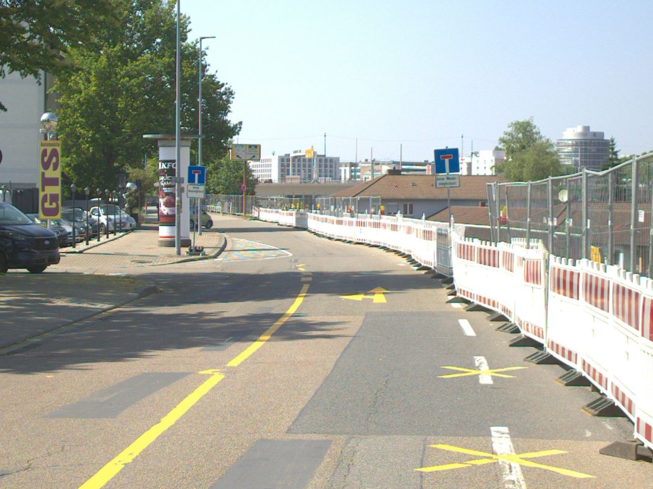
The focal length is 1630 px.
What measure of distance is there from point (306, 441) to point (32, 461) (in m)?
1.82

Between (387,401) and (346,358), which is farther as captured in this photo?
(346,358)

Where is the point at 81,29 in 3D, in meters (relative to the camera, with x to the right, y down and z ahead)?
(-5.29, -4.63, 35.11)

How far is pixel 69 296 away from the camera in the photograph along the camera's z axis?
2870 cm

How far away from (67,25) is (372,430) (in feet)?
81.3

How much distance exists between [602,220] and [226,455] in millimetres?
7879

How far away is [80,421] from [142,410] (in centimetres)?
80

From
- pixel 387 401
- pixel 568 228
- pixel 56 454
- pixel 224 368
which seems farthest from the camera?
pixel 568 228

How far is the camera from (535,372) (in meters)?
15.8

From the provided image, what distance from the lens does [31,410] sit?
41.7ft

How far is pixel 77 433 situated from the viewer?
11403mm

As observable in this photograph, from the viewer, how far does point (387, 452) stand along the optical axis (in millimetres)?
10287

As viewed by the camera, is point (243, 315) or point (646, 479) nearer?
point (646, 479)

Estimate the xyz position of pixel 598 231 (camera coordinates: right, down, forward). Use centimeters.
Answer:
(287, -14, 1731)

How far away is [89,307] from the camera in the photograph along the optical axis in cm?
2687

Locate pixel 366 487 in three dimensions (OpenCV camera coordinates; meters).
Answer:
(0.22, 1.34, 9.11)

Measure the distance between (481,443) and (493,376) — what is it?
4.41 metres

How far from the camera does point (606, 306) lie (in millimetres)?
13458

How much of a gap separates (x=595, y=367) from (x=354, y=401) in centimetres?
241

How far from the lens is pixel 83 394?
13880 millimetres

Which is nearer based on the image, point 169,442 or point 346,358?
point 169,442

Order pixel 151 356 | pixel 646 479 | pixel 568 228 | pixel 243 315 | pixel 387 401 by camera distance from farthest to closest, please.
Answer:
pixel 243 315
pixel 568 228
pixel 151 356
pixel 387 401
pixel 646 479

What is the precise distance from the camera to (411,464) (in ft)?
32.5
